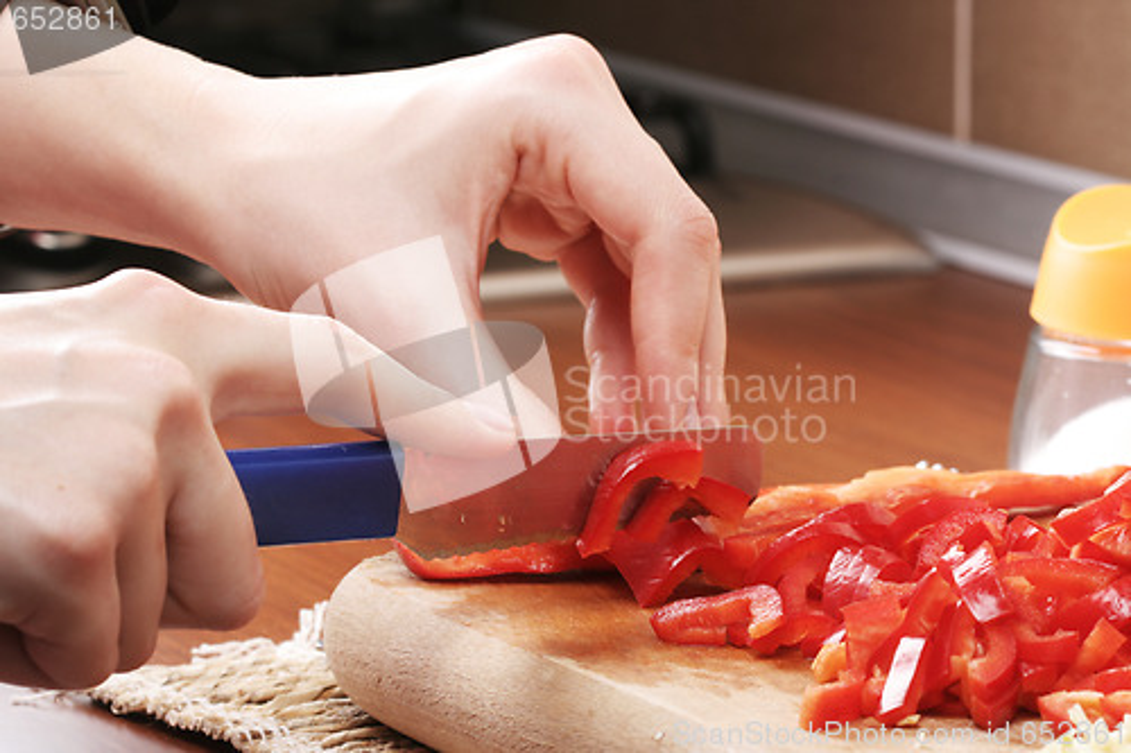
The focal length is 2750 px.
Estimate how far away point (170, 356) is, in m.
0.67
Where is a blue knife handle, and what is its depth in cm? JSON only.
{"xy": [320, 491], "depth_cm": 76.3}
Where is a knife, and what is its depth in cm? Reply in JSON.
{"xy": [469, 518], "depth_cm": 78.8}
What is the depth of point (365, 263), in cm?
82.3
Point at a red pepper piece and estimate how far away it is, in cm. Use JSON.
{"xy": [501, 561], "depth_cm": 81.7}
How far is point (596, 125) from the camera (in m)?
0.84
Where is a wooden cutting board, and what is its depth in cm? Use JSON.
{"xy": [577, 670], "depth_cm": 75.5}
